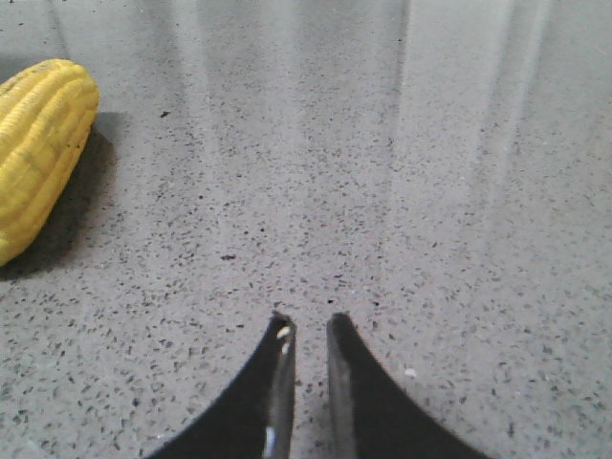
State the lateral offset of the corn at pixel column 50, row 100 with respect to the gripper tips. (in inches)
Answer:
left: 5 inches
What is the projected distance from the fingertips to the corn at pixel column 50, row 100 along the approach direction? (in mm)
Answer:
140 millimetres
